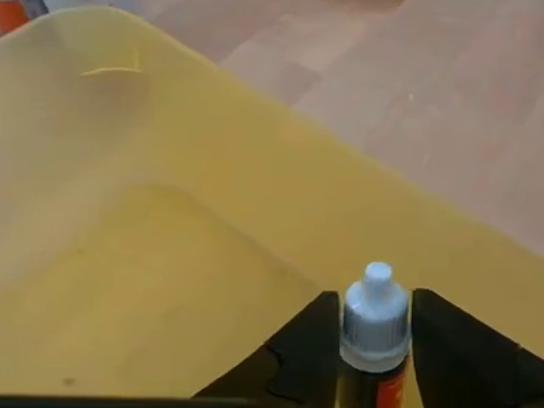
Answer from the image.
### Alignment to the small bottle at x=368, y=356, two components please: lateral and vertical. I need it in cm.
right 0.0; down 0.3

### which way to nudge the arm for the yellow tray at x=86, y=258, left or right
left

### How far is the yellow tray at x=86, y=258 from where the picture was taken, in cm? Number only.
15.8

